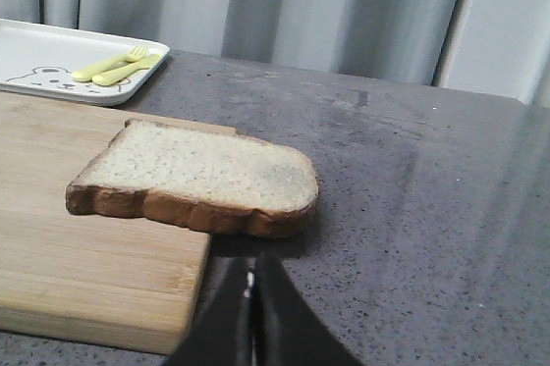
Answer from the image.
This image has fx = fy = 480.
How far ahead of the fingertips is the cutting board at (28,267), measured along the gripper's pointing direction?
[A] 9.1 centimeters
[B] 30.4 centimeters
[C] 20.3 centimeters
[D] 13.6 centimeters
[A]
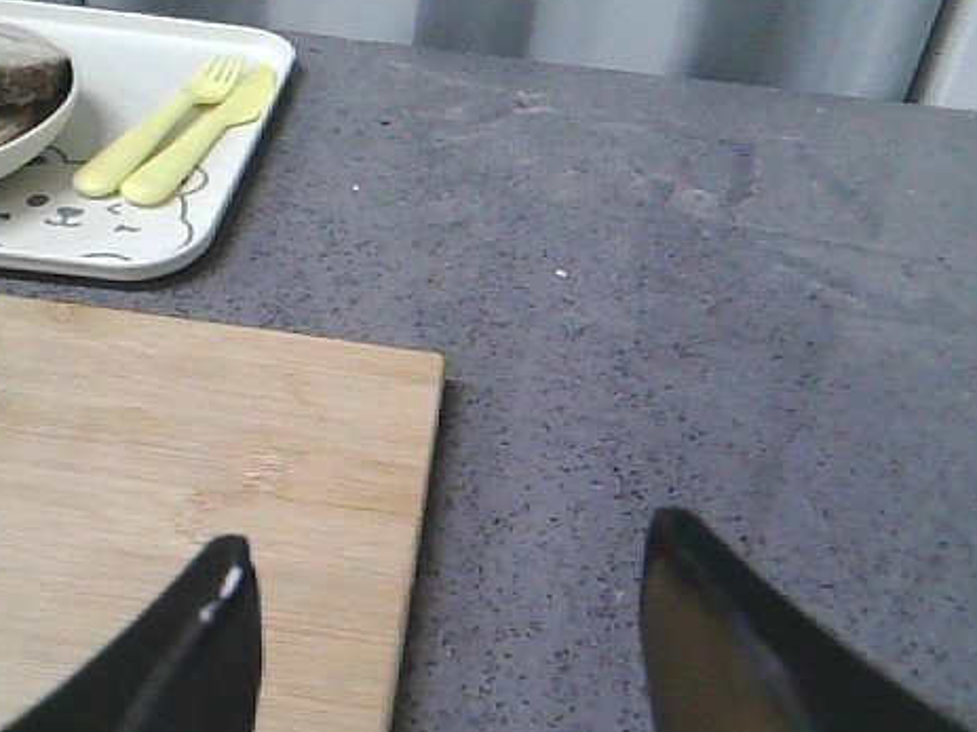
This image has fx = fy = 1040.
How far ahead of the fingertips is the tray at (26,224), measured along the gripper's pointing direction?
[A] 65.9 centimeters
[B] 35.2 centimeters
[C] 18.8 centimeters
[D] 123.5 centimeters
[B]
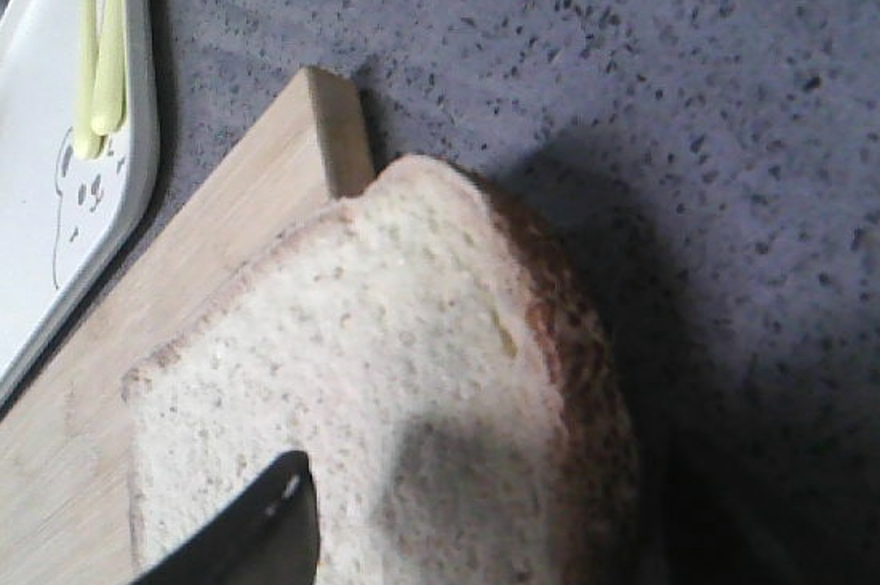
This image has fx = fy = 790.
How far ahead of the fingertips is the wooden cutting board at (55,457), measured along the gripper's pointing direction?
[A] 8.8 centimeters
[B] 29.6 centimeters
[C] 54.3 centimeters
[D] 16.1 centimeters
[D]
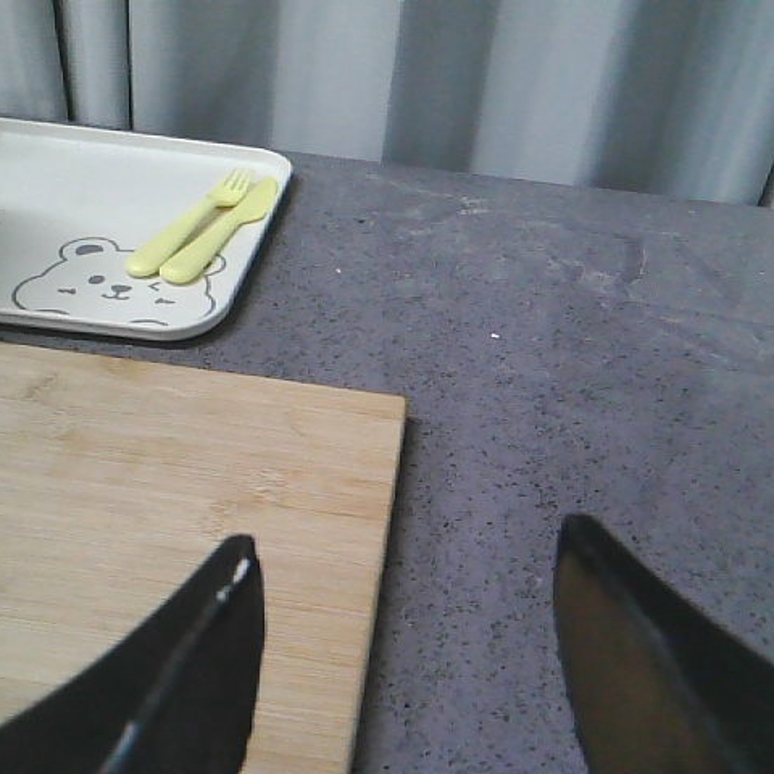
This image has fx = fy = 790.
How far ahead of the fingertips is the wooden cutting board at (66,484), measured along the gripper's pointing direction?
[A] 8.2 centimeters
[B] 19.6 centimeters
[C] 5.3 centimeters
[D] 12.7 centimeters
[B]
